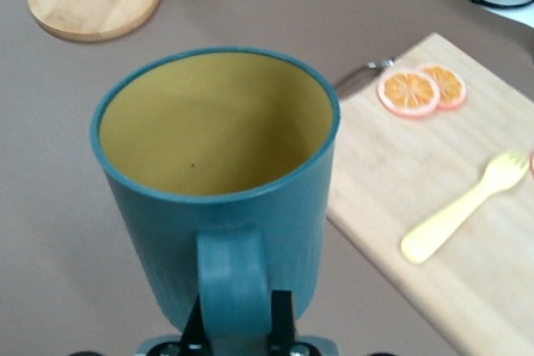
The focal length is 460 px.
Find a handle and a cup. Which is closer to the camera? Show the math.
Handle: pixel (422, 240), depth ≈ 36.3 cm
Cup: pixel (213, 141), depth ≈ 19.9 cm
Comparison: 19.9 < 36.3
Closer: cup
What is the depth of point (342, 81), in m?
0.470
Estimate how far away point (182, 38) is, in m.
0.489
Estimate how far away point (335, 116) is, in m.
0.151
